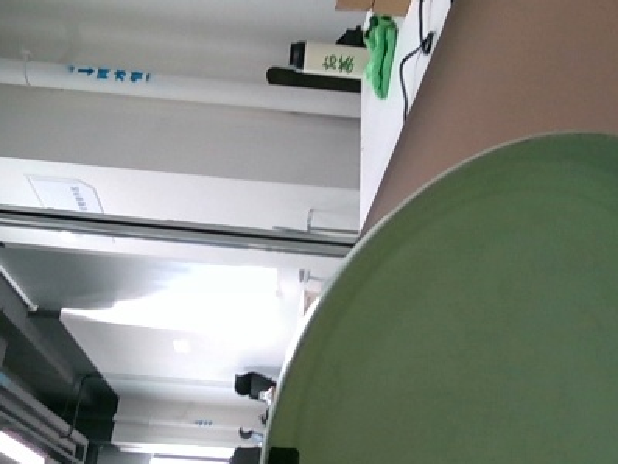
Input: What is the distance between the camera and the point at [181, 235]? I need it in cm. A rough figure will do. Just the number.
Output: 132
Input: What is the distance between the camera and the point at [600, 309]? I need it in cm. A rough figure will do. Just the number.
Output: 20
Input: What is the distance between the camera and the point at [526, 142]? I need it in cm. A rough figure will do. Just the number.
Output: 17
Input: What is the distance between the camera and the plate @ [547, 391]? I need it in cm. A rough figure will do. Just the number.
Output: 20
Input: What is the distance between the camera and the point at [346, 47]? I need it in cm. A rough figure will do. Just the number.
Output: 136
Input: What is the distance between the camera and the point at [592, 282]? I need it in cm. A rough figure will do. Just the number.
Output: 19
